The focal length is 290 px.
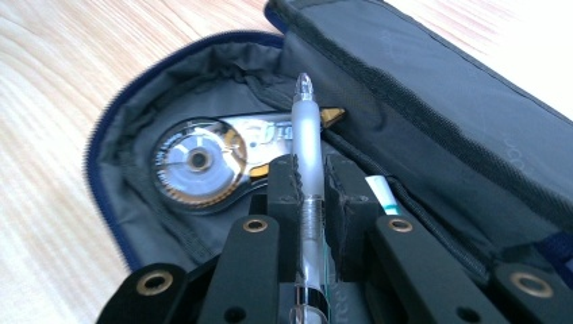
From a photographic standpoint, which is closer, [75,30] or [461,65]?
[461,65]

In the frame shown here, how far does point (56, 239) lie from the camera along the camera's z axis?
15.4 centimetres

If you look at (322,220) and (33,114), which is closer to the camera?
(322,220)

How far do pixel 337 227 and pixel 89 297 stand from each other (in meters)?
0.133

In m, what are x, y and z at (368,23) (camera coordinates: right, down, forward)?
(0.048, -0.081, 0.171)

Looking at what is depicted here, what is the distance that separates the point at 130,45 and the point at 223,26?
70 millimetres

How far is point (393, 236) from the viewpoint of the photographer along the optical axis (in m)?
0.066

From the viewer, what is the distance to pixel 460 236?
13.8 cm

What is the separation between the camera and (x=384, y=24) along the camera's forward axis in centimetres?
17.5

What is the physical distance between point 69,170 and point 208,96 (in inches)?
3.64

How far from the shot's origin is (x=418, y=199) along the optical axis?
145 millimetres

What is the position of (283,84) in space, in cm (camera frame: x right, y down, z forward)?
(-0.2, -4.7, 17.8)

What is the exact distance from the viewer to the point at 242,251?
6.1 centimetres

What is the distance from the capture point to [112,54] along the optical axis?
21.2cm

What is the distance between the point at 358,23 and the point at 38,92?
215 millimetres

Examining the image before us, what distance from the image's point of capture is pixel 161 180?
0.142 meters

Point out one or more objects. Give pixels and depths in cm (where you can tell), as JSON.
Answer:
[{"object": "frosted clear pen", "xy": [307, 145]}, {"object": "round tape dispenser", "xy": [199, 162], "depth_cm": 14.2}, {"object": "open grey zip pouch", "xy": [433, 101], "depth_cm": 12.5}]

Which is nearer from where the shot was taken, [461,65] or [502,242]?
[502,242]
